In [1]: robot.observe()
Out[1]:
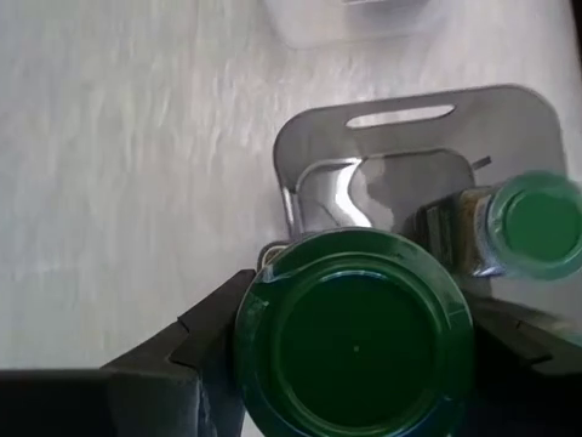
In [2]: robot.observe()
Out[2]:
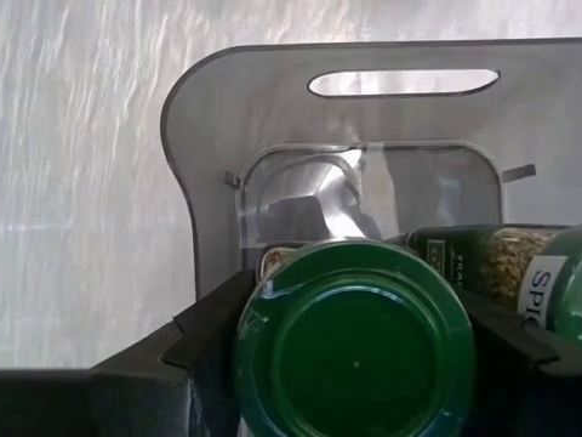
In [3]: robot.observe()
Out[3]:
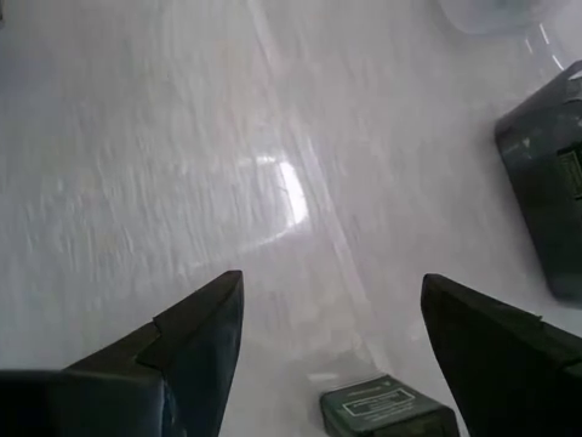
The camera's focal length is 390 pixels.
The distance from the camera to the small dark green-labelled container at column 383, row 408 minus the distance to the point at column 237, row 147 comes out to -6.5 cm.
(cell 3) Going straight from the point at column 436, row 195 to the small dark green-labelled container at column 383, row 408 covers 17.8 cm.
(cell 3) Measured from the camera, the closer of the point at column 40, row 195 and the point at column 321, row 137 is the point at column 40, row 195.
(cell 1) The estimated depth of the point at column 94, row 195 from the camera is 27.8 cm.
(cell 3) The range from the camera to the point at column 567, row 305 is 32.8 cm.
